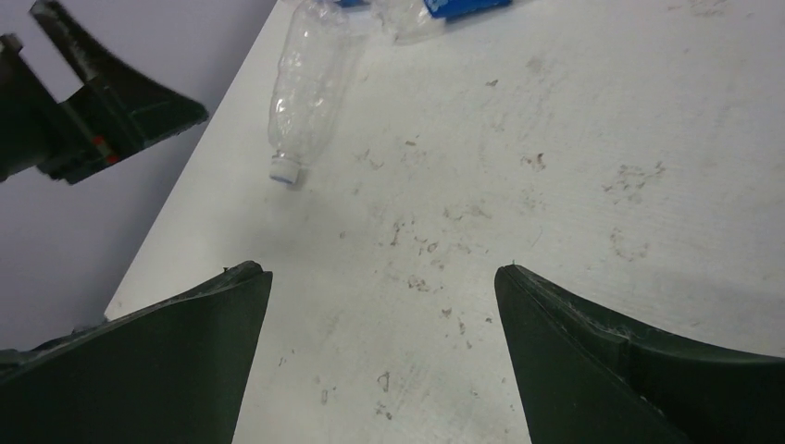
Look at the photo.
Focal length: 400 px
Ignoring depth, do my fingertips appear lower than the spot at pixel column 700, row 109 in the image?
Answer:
Yes
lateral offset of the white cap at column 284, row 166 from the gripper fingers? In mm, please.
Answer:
Left 110 millimetres
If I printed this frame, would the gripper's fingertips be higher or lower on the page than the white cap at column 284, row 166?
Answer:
Lower
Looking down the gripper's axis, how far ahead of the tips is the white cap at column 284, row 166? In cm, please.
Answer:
24.3 centimetres
